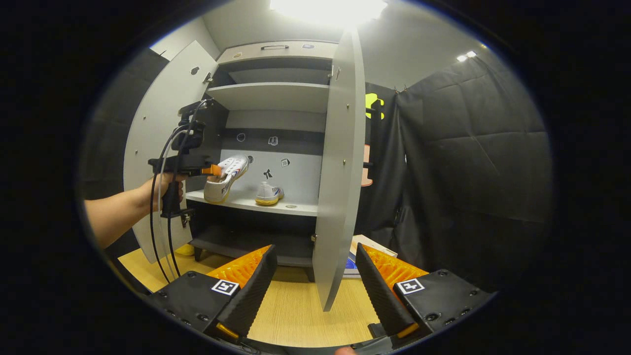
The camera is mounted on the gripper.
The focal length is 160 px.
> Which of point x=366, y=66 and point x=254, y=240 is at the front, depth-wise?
point x=254, y=240
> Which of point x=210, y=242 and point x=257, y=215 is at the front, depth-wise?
point x=210, y=242
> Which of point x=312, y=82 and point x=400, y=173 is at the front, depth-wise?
point x=312, y=82
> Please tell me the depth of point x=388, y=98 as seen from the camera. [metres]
1.052m
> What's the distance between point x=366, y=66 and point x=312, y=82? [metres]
0.919m
